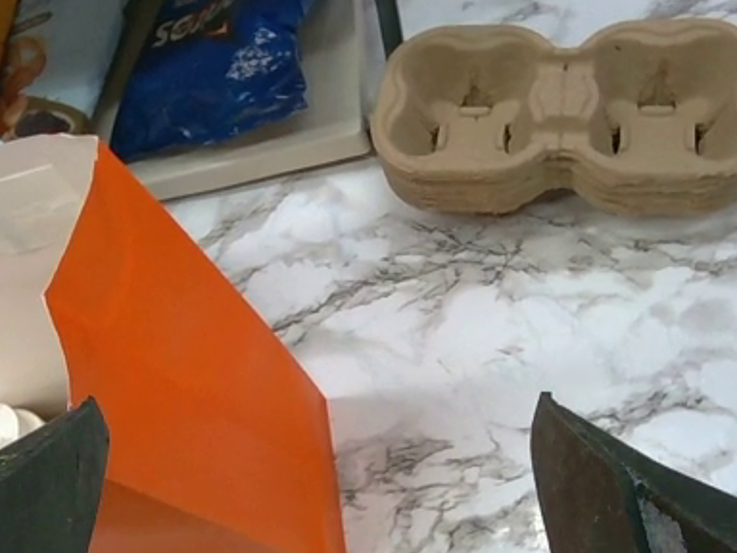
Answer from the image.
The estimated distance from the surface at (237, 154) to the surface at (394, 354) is 18.1 cm.
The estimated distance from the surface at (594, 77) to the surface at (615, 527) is 38.8 cm.
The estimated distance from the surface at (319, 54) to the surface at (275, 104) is 10.2 cm.
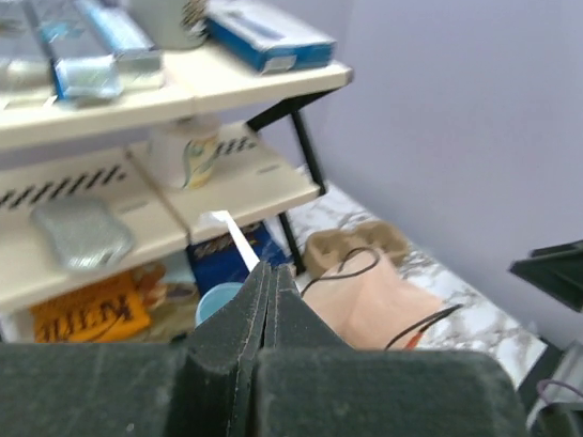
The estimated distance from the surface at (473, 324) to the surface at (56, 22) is 84.2 cm.
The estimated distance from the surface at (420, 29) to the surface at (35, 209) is 76.2 cm.
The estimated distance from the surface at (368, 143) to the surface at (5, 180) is 76.1 cm.
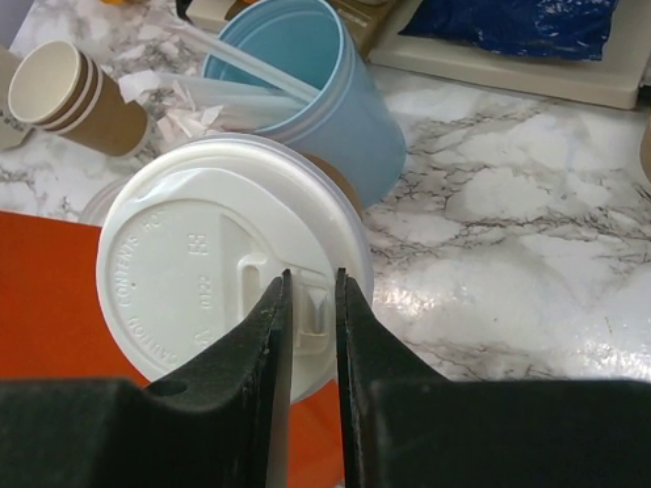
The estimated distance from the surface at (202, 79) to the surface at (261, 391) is 29.8 cm.
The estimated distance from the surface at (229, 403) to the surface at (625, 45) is 41.6 cm.
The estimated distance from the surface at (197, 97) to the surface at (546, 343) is 29.1 cm.
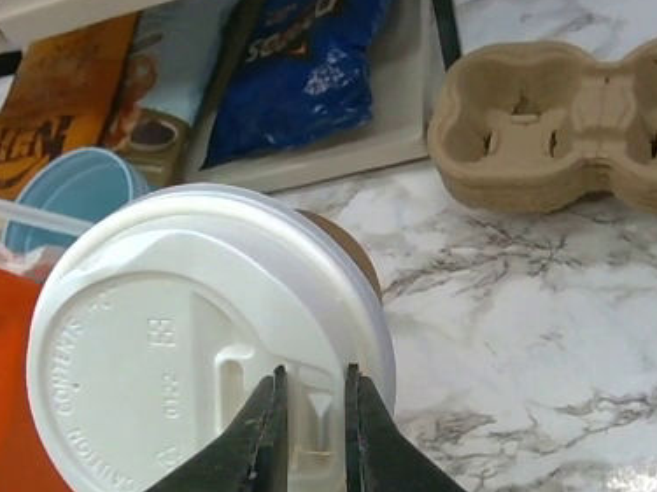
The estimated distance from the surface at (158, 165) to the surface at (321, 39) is 17.2 cm.
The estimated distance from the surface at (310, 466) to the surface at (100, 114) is 55.1 cm.
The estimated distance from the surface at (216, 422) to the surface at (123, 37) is 59.3 cm.
